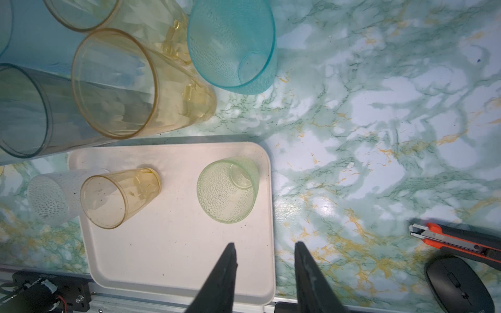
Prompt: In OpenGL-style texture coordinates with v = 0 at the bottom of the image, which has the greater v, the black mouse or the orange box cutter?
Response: the orange box cutter

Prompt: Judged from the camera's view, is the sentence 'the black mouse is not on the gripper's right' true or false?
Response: false

